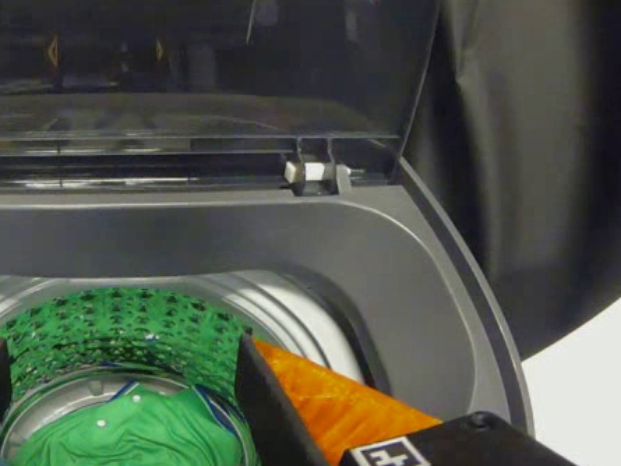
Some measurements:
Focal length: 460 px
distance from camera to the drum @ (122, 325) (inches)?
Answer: 8.5
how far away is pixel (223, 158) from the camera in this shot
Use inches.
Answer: 9.9
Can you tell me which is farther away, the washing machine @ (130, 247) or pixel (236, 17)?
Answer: washing machine @ (130, 247)
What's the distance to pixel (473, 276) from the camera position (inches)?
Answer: 9.7
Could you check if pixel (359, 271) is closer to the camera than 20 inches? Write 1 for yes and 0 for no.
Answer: 1
